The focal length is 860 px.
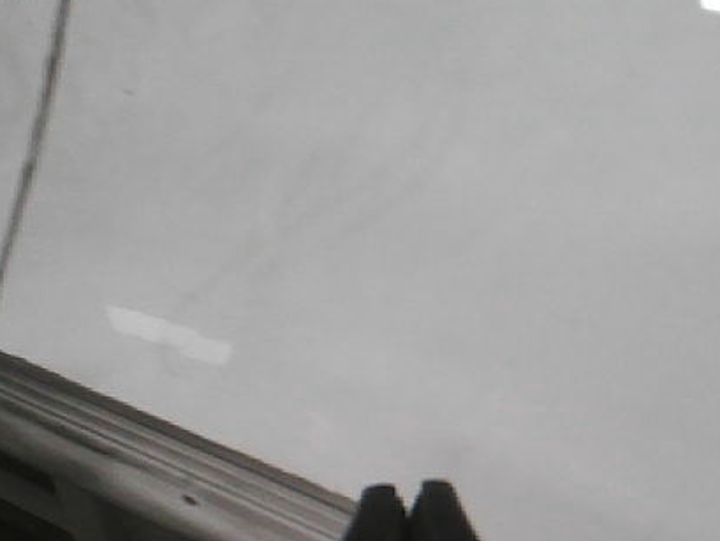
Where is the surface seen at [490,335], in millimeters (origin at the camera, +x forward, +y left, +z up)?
(175, -27, -13)

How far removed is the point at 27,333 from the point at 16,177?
0.044 m

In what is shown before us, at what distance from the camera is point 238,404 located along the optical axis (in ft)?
0.647

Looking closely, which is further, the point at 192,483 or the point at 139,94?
the point at 139,94

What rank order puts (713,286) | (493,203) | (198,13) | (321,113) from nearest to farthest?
(713,286), (493,203), (321,113), (198,13)

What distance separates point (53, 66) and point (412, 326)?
5.08 inches

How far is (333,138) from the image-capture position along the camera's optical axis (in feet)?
0.659

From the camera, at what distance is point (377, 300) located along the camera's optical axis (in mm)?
188

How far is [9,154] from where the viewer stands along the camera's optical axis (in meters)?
0.242

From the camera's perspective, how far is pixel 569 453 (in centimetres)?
16.3

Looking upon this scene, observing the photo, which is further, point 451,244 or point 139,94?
point 139,94

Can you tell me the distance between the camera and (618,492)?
6.21 inches

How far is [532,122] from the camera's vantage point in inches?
7.10

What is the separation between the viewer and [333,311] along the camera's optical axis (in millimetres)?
192

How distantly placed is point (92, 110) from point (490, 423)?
0.135m

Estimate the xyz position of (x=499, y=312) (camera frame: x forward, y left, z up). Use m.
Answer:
(0.175, -0.029, -0.009)

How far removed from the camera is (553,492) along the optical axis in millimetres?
163

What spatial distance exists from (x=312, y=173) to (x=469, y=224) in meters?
0.041

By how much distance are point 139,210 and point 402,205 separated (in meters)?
0.071

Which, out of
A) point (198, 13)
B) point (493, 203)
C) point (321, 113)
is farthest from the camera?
point (198, 13)

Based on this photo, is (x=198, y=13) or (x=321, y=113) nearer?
(x=321, y=113)

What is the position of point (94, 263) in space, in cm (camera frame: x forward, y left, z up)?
(22.3, 6.7, 0.2)

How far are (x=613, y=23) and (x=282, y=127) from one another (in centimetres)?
7.8
